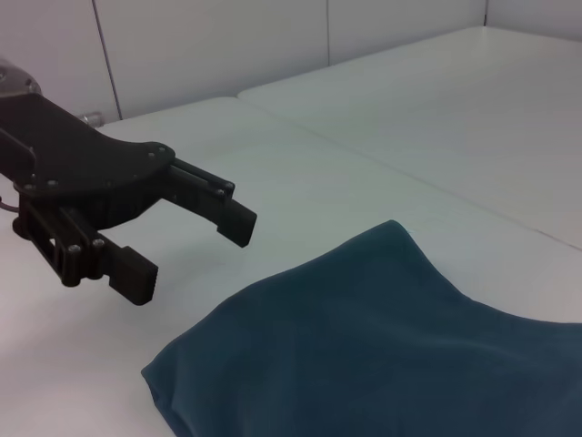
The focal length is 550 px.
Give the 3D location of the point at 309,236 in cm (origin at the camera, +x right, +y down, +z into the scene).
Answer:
(1.2, 1.5, 50.3)

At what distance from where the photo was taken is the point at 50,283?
46.7 cm

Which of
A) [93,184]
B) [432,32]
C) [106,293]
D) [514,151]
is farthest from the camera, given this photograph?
[432,32]

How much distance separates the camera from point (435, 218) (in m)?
0.51

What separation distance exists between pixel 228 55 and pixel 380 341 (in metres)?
0.64

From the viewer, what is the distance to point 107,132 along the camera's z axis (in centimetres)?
77.9

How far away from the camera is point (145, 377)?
0.36 metres

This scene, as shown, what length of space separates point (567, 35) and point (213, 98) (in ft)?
2.13

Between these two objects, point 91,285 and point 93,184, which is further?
point 91,285

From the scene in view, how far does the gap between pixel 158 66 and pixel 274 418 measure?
645 millimetres

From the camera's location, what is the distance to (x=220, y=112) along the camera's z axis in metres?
0.82

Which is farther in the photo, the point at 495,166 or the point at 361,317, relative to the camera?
the point at 495,166

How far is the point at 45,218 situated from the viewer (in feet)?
0.96

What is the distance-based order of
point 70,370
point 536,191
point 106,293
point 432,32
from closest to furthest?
1. point 70,370
2. point 106,293
3. point 536,191
4. point 432,32

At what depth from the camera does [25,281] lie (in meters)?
0.47

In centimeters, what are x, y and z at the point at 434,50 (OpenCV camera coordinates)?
(25.5, -31.4, 103.0)

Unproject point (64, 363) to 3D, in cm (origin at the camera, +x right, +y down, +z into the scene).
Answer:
(-16.0, 9.9, 38.4)

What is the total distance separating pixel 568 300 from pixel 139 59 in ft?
2.17

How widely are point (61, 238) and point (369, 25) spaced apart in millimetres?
857

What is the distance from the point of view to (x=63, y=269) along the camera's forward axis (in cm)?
28.6

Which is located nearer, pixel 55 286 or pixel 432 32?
pixel 55 286

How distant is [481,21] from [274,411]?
106.4cm

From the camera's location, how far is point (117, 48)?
78.9cm
